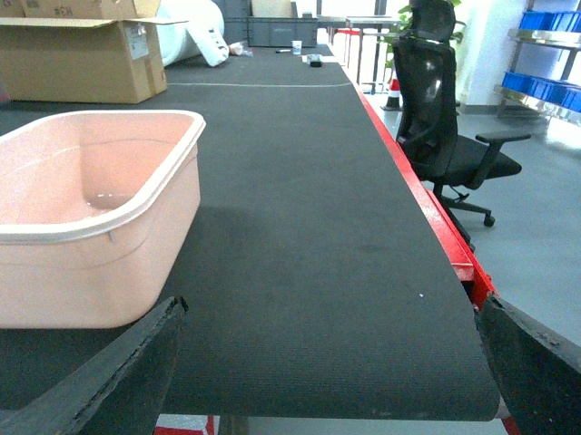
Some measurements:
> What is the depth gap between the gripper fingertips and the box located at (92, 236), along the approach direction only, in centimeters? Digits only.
15.3
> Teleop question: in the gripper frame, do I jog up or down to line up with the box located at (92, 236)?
down
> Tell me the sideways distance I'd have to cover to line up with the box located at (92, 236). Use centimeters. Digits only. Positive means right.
-16.5
